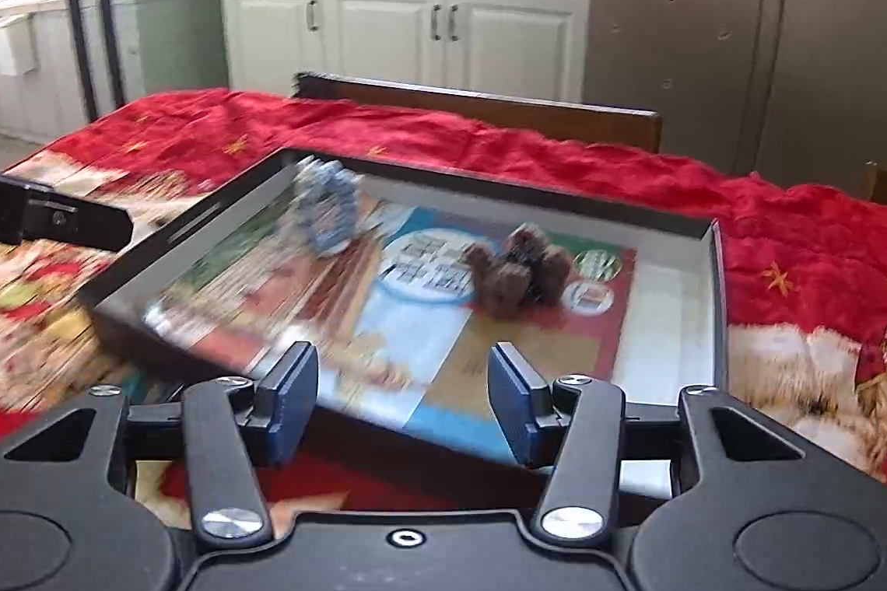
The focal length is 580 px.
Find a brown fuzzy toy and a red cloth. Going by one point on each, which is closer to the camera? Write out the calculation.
Brown fuzzy toy: pixel (531, 269), depth ≈ 31.2 cm
Red cloth: pixel (808, 255), depth ≈ 35.2 cm
Compare the depths: 31.2 < 35.2
Closer to the camera: brown fuzzy toy
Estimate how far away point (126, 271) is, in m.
0.311
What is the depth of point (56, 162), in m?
0.521
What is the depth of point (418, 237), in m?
0.382
